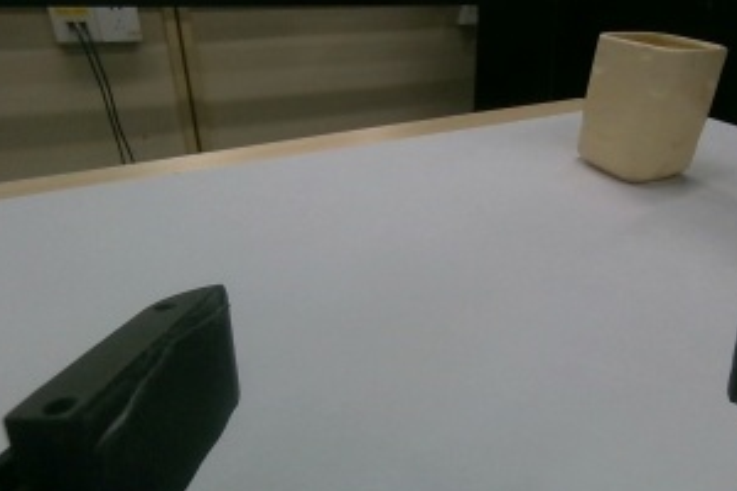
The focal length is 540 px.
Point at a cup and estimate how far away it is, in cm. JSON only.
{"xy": [649, 104], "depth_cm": 41.1}
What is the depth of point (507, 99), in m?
1.479
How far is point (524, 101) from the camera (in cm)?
146.4
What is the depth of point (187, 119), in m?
1.393
